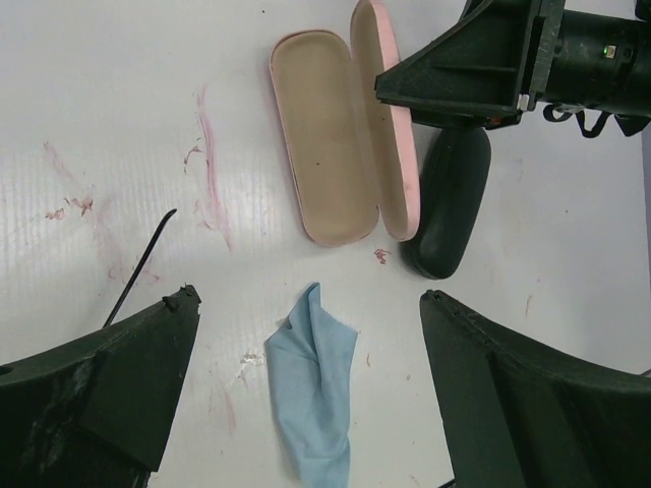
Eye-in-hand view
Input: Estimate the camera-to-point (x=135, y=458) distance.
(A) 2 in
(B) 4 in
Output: B
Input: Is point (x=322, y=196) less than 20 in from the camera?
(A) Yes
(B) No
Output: A
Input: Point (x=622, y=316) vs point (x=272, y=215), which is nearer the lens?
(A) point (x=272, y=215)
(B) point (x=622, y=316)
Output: A
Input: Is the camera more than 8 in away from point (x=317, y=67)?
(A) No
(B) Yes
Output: B
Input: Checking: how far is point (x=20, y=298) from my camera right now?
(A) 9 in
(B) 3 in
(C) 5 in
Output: A
